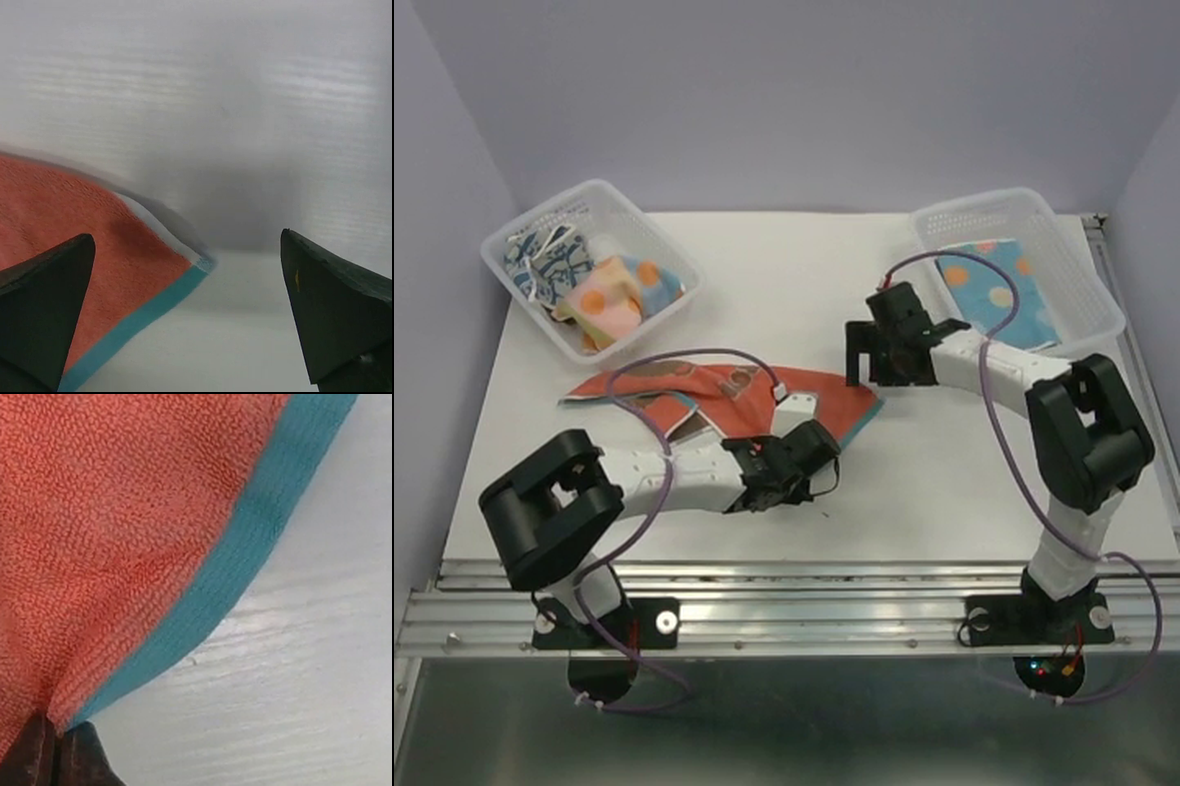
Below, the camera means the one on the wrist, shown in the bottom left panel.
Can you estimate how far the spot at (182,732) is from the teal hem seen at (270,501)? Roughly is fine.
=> 59 millimeters
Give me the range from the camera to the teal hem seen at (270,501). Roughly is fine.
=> 147 millimeters
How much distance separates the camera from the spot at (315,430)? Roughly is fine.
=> 147 millimeters
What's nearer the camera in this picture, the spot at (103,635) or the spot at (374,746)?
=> the spot at (103,635)
